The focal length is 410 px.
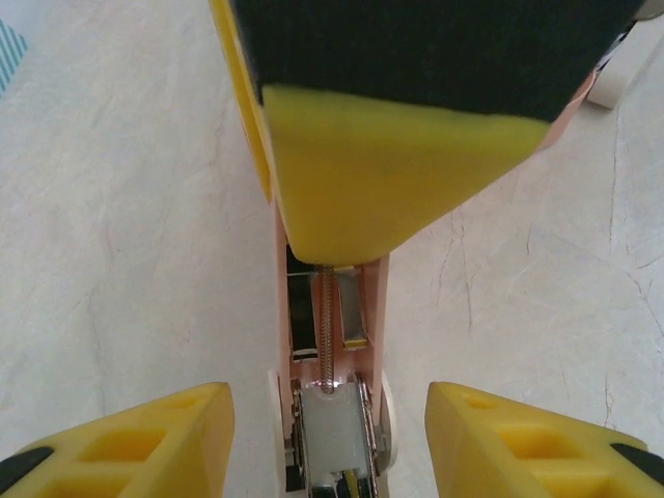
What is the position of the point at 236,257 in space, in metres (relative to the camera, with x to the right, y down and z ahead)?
(-0.062, 0.005, 0.282)

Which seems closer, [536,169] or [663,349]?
[663,349]

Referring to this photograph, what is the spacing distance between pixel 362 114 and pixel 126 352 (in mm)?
302

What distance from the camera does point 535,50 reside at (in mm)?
36

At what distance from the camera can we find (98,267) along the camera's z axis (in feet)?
1.070

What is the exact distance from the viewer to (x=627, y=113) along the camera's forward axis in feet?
0.741

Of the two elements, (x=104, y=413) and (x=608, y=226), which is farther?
(x=104, y=413)

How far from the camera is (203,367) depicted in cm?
26.2

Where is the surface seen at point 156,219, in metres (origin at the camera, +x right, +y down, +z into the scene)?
(-0.135, -0.024, 0.322)

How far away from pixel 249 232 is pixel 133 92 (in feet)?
0.724

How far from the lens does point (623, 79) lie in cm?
21.3

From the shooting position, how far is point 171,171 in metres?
0.335

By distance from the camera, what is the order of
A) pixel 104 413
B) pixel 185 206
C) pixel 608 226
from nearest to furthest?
pixel 608 226, pixel 104 413, pixel 185 206

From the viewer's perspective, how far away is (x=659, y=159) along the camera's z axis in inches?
8.35

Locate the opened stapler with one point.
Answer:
[330,312]

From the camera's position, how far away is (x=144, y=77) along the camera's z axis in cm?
39.5

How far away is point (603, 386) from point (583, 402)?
0.012 meters

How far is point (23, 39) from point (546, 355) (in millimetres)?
658
